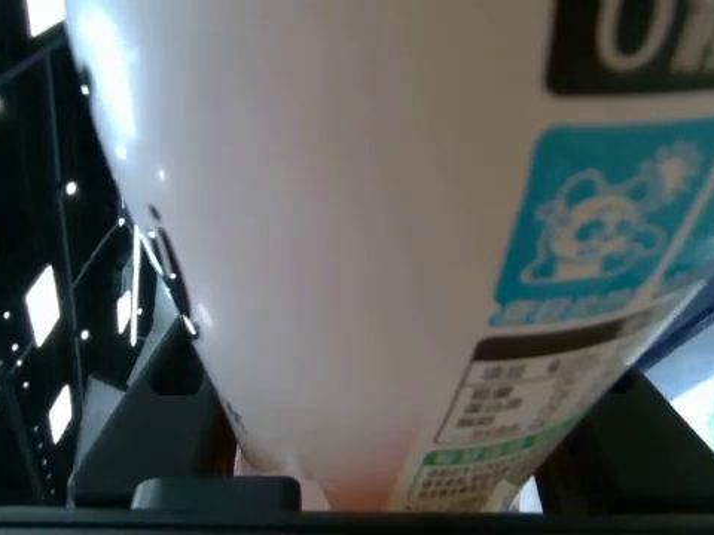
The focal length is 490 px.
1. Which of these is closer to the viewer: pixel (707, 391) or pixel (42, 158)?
That would be pixel (707, 391).
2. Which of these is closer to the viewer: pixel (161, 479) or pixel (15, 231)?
That would be pixel (161, 479).
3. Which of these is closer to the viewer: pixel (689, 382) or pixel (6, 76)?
That would be pixel (689, 382).
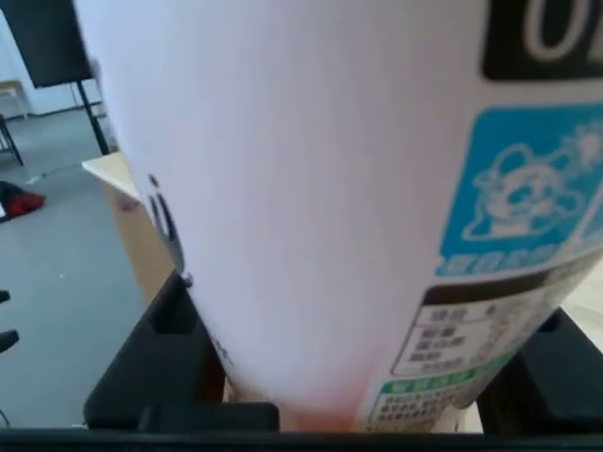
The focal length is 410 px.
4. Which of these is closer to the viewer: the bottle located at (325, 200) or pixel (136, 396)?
That would be the bottle located at (325, 200).
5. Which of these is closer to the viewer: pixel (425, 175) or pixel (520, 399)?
That would be pixel (425, 175).
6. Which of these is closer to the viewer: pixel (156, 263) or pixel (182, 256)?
That would be pixel (182, 256).
